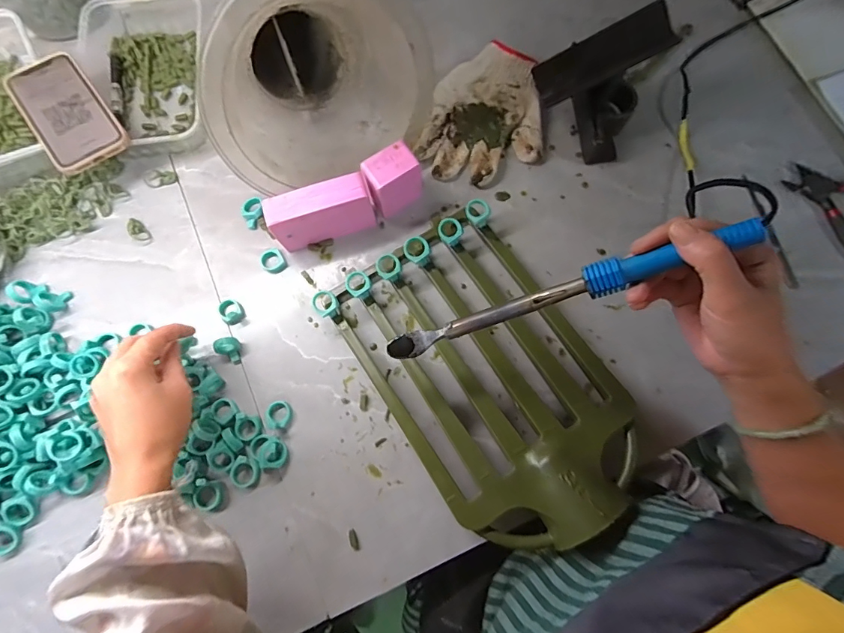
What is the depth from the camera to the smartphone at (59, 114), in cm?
48.2
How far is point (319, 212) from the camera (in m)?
0.46
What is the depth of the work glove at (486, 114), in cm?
52.6
